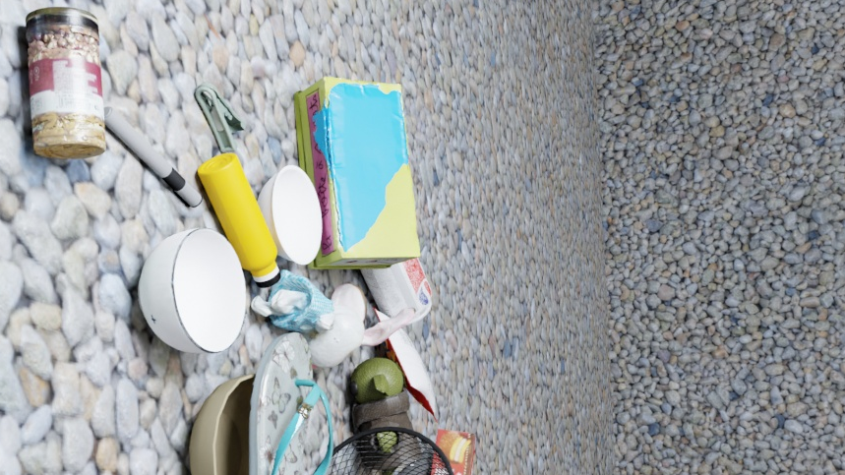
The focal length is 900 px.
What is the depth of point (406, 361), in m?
1.220
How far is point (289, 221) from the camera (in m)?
0.990
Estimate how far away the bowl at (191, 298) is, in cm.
81.8
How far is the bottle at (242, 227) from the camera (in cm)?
93.4
